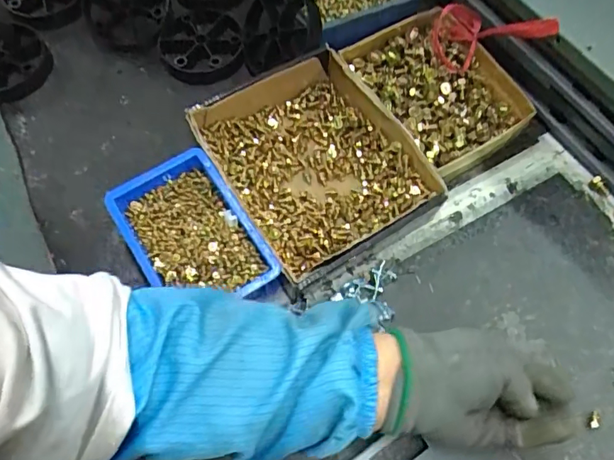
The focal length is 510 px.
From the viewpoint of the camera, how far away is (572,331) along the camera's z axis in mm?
464

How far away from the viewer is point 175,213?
1.499 ft

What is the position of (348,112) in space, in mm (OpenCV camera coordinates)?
(43, -122, 526)

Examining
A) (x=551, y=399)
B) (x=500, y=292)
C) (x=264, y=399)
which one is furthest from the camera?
(x=500, y=292)

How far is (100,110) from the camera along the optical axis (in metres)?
0.527

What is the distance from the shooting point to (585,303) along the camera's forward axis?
1.558 ft

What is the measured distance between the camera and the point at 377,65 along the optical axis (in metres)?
0.551

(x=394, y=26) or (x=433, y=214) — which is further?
(x=394, y=26)

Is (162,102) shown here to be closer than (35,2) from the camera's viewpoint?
Yes

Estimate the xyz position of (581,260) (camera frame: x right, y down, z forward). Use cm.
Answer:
(26.6, 3.0, 49.1)

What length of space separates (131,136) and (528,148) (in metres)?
0.418

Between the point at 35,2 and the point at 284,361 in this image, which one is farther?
the point at 35,2

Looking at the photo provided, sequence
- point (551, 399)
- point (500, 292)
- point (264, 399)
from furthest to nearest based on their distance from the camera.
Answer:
point (500, 292) > point (551, 399) > point (264, 399)

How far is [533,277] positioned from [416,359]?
0.211m

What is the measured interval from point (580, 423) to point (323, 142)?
13.45 inches

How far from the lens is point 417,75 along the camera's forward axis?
0.544m

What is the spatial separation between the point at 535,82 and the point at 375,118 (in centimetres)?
18.9

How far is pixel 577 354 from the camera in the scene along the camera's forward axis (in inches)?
17.89

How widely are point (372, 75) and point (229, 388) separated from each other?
37.7 cm

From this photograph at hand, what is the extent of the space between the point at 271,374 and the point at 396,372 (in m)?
0.083

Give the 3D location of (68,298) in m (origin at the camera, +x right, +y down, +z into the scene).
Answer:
(-0.125, 0.036, 0.266)

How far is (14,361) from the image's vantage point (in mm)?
225

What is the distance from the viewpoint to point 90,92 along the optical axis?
53.6cm
